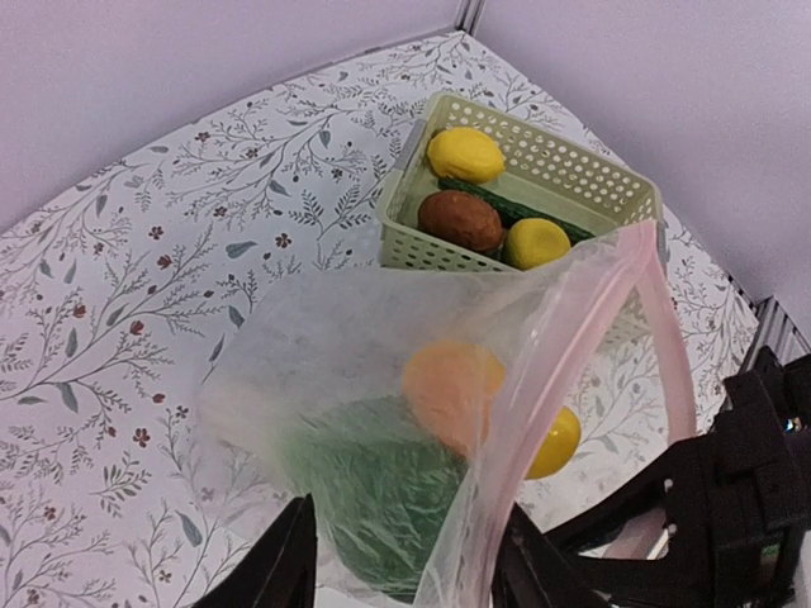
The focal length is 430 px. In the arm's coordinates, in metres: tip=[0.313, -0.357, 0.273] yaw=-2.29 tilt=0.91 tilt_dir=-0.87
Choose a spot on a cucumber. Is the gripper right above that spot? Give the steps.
Cucumber: pixel (507, 203)
Going straight down, the gripper lands at: (342, 500)
Offset right in the picture ≈ 0.163 m
Offset up in the picture ≈ 0.302 m
Picture right, in the arm's axes = (cos(yaw), sin(yaw)) = (cos(-2.29), sin(-2.29)) = (-0.659, -0.752)
Picture up, in the arm's axes = (-sin(yaw), cos(yaw)) = (0.752, -0.659)
Move = offset right · picture right + offset up · picture up = 0.163 · (-0.659, -0.752) + 0.302 · (0.752, -0.659) = (0.120, -0.322) m
Target = tip + move = (0.313, -0.357) + (0.120, -0.322) = (0.433, -0.679) m
Length of the move = √(0.120² + (-0.322)²) = 0.344 m
Lined up (within 0.02 m)? 0.344 ≥ 0.02, so no
